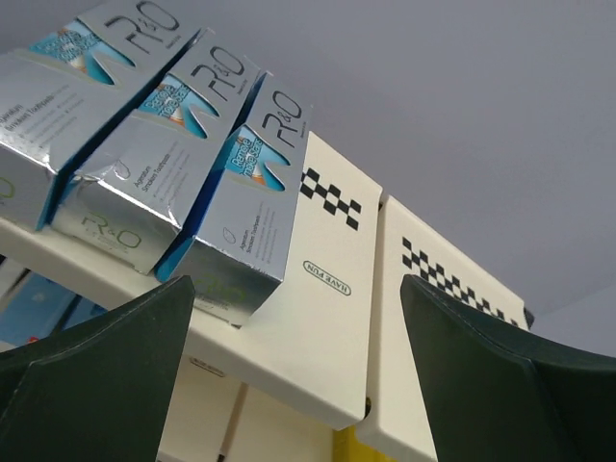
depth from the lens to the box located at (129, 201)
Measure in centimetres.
15.1 cm.
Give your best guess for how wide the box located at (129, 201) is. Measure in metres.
I'd estimate 0.044 m.
